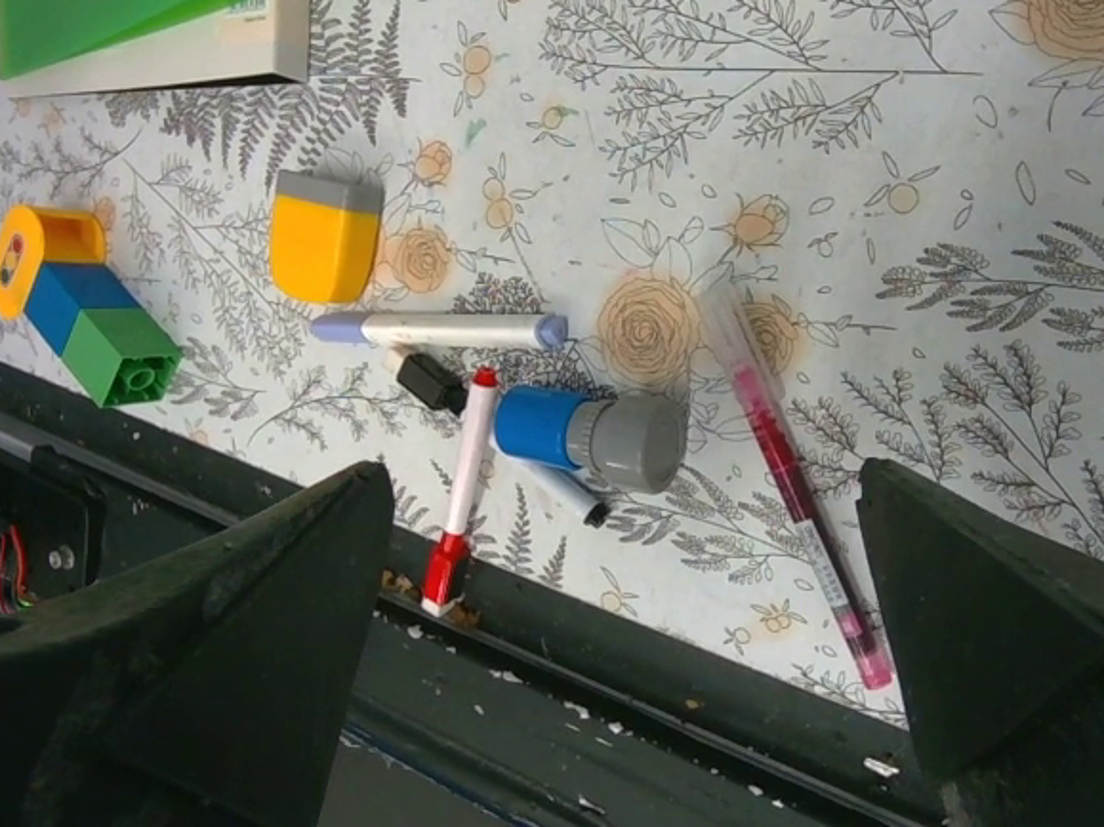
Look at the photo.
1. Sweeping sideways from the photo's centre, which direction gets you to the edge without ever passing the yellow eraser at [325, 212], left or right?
Right
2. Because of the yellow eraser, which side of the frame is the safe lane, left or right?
Right
